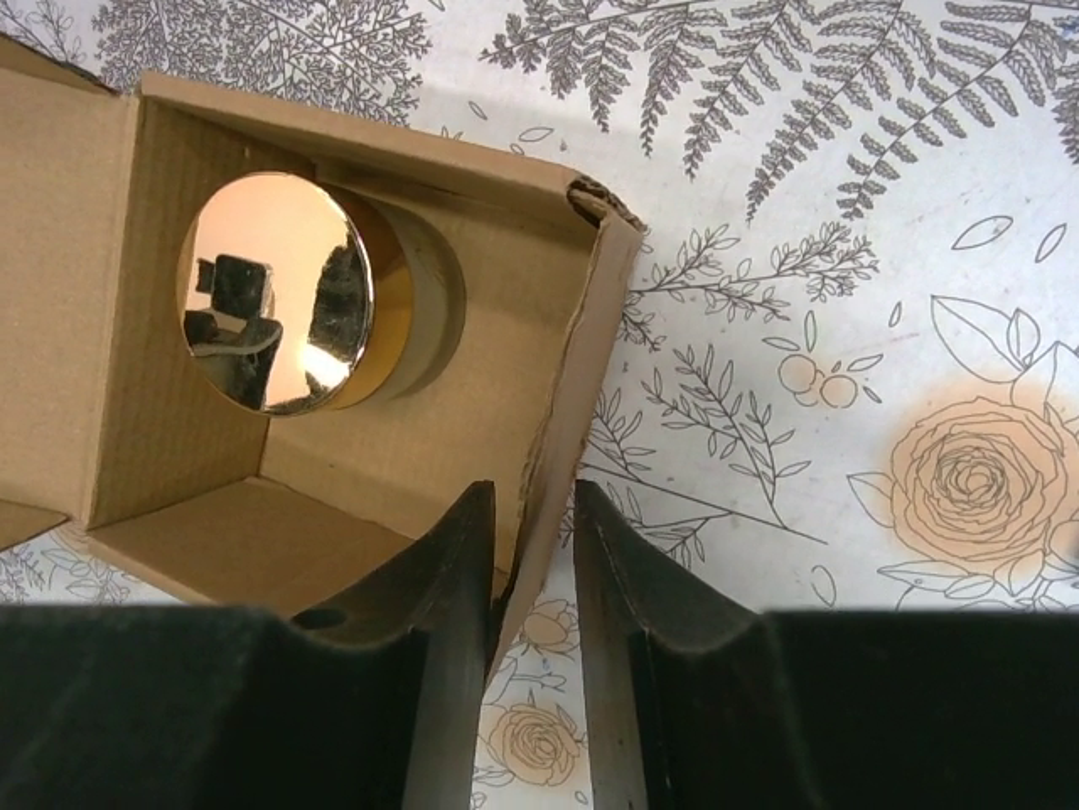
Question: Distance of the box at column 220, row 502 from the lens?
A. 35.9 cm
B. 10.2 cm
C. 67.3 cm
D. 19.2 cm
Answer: D

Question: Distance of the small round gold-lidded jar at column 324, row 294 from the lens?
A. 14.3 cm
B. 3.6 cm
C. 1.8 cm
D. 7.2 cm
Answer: A

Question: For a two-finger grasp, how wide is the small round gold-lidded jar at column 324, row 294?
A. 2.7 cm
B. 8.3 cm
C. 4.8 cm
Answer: C

